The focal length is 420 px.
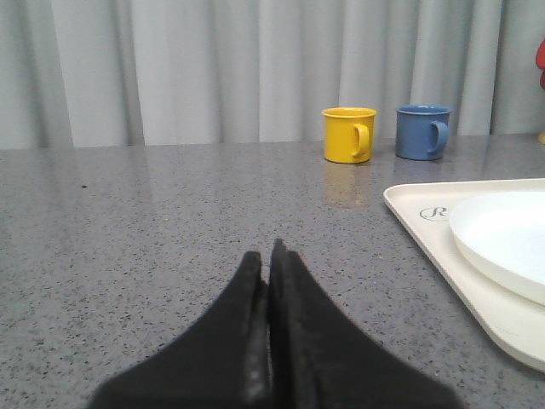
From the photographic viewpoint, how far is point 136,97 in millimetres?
704

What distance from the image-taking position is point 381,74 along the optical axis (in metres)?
0.707

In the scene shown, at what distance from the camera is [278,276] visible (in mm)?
108

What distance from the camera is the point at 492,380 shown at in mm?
208

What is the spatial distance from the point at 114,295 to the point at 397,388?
268 mm

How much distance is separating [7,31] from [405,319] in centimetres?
70.8

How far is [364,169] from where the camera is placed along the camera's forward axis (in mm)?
548

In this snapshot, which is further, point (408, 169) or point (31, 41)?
point (31, 41)

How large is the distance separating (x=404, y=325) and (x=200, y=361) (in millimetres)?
213

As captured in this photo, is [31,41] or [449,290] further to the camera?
[31,41]

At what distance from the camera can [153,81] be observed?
2.239ft

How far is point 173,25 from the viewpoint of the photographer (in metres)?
0.659

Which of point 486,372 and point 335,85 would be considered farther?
point 335,85

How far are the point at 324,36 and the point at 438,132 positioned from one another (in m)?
0.259

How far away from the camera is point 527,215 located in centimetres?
38.3

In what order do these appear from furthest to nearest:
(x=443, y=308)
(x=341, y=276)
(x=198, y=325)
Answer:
(x=341, y=276), (x=443, y=308), (x=198, y=325)

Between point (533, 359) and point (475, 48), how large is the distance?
2.026 feet

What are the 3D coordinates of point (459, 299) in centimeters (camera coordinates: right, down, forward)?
(12.1, 7.4, 27.4)

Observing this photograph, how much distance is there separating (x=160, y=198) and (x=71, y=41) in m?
0.357

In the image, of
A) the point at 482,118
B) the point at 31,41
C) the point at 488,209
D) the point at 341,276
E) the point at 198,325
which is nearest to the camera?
the point at 198,325

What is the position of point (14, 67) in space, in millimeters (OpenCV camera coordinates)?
(-409, -187, 667)

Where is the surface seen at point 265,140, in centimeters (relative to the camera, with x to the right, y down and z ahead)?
(-1.4, -7.8, 72.0)

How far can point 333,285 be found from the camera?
29.2 cm
